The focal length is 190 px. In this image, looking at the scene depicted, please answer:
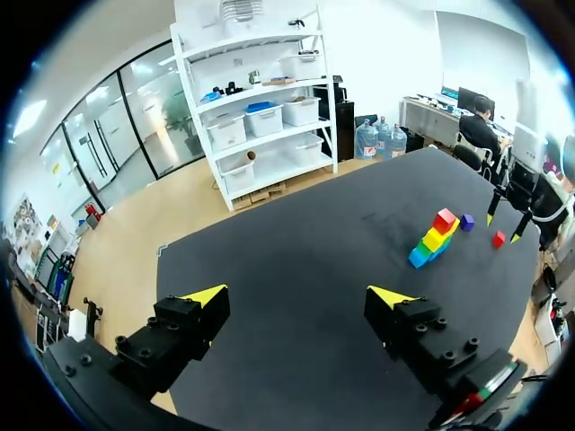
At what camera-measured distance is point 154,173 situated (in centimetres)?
239.2

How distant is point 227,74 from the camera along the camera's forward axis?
1.256 m

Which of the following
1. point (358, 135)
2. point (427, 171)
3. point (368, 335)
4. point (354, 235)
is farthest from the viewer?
point (358, 135)

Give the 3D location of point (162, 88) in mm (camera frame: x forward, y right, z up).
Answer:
(1695, -1924, 1885)

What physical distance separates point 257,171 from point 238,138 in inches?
18.20

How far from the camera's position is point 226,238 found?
42.9 centimetres

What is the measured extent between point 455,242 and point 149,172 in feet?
11.729

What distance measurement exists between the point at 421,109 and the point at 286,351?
3578 mm

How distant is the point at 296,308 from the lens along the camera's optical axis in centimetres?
29.5

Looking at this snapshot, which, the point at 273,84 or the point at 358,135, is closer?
the point at 273,84

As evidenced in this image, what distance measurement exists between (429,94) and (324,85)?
236.0cm

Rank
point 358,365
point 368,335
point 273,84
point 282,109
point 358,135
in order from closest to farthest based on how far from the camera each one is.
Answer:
point 358,365 → point 368,335 → point 273,84 → point 282,109 → point 358,135

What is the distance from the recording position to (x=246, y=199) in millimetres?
1650

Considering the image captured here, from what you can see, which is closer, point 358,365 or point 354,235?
point 358,365

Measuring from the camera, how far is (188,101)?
3.136 ft

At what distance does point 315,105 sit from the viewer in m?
1.388

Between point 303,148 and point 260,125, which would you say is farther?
point 303,148

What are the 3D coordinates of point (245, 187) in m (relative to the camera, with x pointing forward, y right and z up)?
(1.587, -0.437, 0.281)

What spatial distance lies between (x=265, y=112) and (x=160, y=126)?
2114 millimetres

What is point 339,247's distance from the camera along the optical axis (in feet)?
1.233

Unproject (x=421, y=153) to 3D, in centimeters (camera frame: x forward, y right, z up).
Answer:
(64.8, 54.1, 28.7)

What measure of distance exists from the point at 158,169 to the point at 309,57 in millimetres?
2782

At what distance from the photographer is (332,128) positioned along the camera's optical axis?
157.2 centimetres
